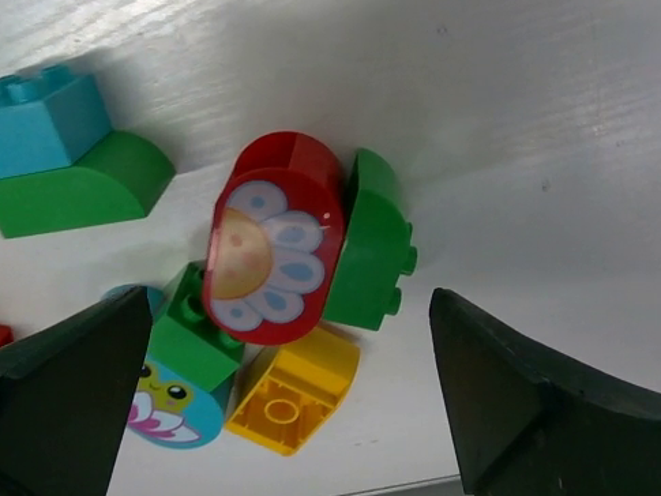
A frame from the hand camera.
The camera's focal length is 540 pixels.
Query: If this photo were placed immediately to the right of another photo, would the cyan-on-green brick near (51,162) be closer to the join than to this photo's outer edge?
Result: yes
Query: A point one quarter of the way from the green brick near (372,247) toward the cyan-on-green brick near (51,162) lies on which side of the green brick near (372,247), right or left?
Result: left
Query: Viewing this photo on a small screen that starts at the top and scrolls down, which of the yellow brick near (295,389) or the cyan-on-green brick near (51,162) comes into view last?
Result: the yellow brick
